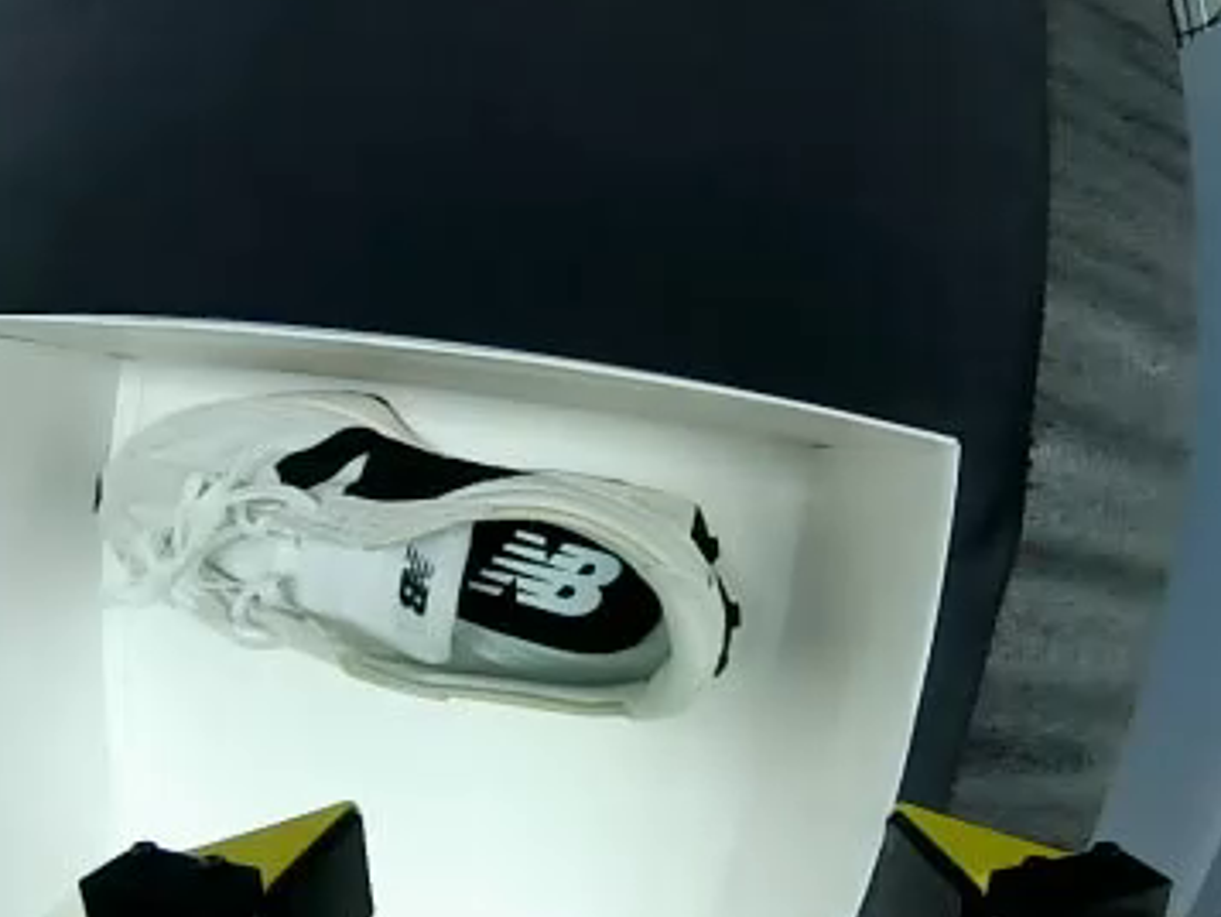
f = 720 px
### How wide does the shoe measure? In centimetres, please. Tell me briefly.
Roughly 8.7 centimeters.

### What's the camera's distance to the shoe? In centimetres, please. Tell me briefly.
24.2 centimeters.

